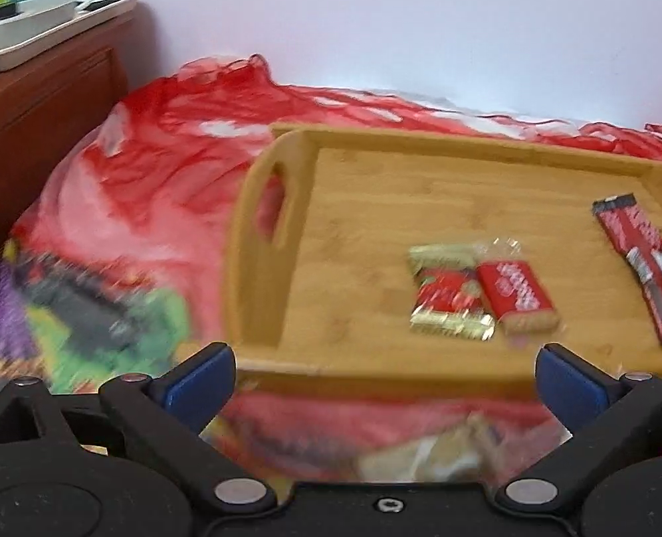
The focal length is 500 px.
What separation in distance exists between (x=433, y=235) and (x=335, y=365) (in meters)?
0.138

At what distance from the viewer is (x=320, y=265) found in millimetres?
288

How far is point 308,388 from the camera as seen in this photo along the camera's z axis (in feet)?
0.700

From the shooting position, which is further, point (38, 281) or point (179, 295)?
point (38, 281)

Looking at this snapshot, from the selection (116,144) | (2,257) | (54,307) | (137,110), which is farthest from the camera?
(137,110)

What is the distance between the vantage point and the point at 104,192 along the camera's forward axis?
37.1cm

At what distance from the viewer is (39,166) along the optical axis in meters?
0.403

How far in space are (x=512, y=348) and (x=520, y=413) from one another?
0.121 ft

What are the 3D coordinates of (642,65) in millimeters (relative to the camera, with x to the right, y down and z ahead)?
(444, -290, 567)

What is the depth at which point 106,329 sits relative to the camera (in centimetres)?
25.4

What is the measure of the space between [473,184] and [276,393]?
0.232 meters

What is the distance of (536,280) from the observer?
268mm

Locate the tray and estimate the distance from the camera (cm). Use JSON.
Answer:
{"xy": [260, 235], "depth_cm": 27.2}

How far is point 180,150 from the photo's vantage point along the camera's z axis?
42.9 centimetres

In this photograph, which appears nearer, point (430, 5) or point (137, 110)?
point (137, 110)

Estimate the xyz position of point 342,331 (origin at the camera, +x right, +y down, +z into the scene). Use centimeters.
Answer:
(0.6, 3.2, 24.9)

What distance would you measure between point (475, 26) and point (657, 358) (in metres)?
0.516

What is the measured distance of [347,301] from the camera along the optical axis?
26.6 centimetres
